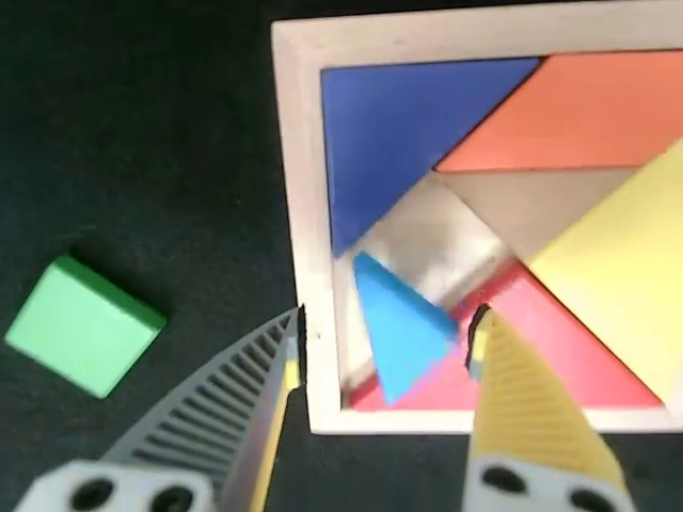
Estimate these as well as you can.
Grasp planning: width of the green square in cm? 3.6
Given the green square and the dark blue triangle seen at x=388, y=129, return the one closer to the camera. dark blue triangle
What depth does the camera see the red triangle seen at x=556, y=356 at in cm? 14.3
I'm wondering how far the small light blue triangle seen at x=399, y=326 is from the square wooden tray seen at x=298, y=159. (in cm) 5.3
